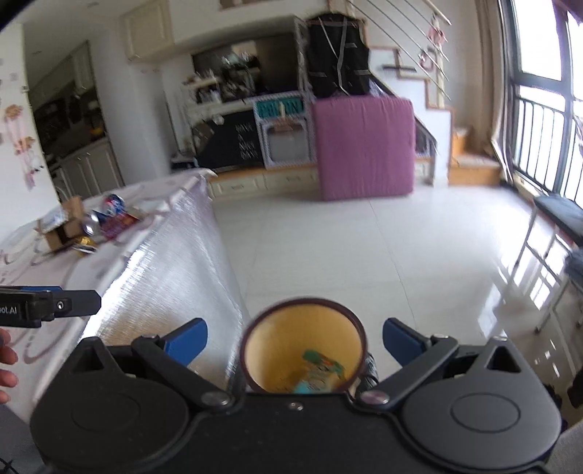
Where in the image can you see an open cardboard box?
(63, 229)

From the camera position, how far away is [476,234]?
4.956 ft

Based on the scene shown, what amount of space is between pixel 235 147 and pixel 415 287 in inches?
68.78

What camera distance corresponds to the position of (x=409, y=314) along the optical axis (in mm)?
1129

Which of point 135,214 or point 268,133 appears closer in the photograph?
point 135,214

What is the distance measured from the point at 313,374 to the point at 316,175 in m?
1.846

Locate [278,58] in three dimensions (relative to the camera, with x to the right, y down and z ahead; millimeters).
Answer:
(-173, -1693, 1920)

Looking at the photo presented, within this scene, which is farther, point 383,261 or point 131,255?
point 383,261

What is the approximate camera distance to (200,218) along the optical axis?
0.640 meters

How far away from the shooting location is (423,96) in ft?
5.495

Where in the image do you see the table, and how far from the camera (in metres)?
[164, 255], 0.471 metres

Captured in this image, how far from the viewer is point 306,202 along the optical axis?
6.888 ft

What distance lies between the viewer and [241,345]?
51.7 cm

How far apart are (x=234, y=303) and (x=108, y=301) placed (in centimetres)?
47.4

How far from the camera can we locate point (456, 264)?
1329 mm

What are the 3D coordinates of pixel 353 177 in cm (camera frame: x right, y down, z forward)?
(40.2, -55.9, 190.7)

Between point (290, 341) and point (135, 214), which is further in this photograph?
point (290, 341)

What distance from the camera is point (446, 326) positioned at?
103.5 cm

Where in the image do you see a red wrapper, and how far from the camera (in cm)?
(120, 221), 44.2 cm

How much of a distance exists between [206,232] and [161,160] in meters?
2.062
